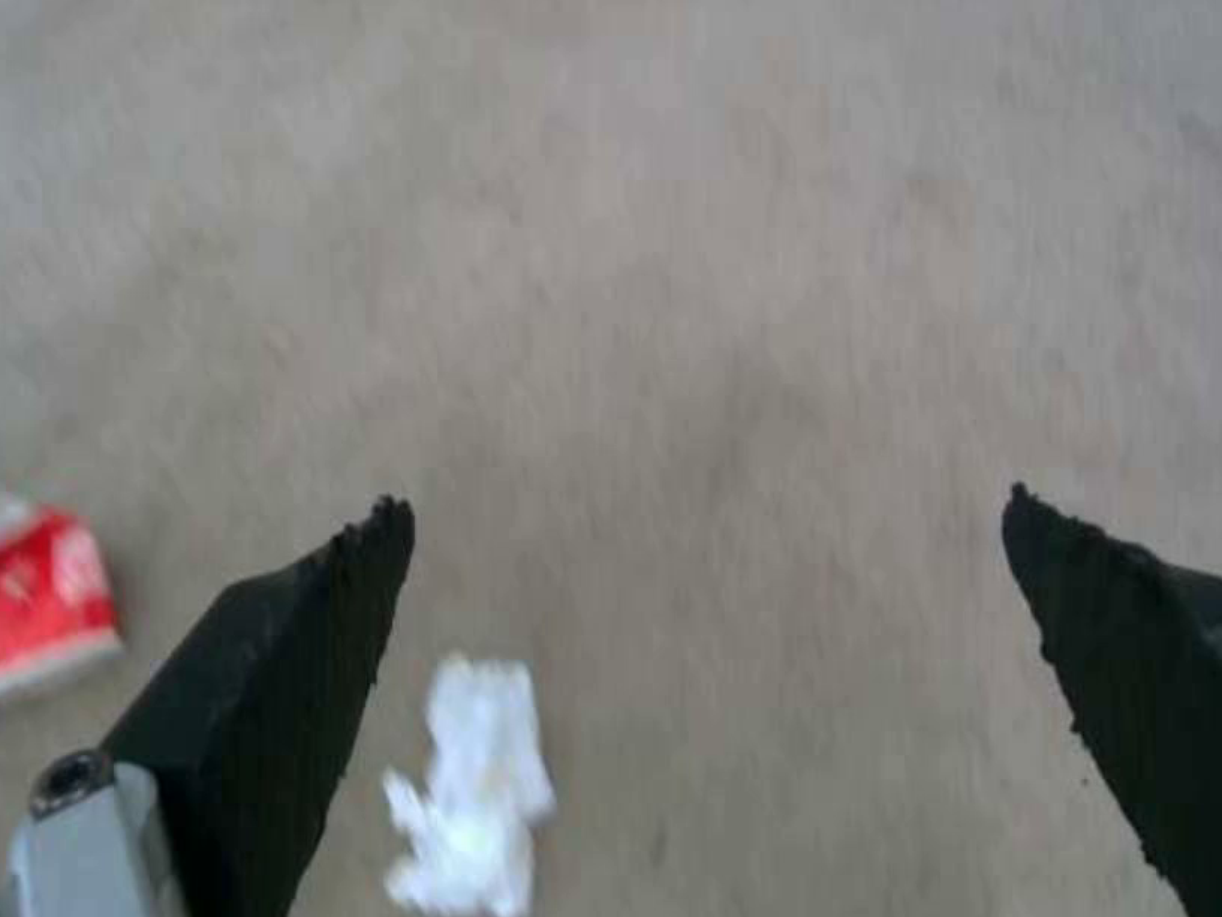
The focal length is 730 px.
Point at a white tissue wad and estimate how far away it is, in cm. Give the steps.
Location: (470, 788)
Edge pixels: (384, 773), (554, 801)
Apparent size = √((554 − 384)² + (801 − 773)²) = 172 px
Actual size ≈ 10.2 cm
Depth = focal length × actual size / apparent size = 730 × 10.2 / 172 = 43.3 cm
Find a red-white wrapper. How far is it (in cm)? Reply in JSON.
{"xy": [8, 601], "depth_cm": 46.0}
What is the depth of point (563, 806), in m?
0.419
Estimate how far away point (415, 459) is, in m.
0.542
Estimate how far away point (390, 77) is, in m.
0.792
